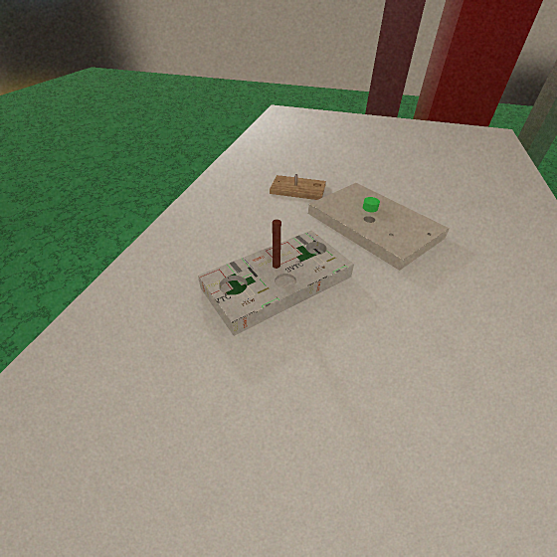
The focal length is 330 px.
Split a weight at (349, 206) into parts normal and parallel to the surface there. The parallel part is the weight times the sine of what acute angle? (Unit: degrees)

0

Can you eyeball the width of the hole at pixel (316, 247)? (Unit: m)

0.029

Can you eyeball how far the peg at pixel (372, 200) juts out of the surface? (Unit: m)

0.013

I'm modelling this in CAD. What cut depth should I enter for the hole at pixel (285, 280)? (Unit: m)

0.005

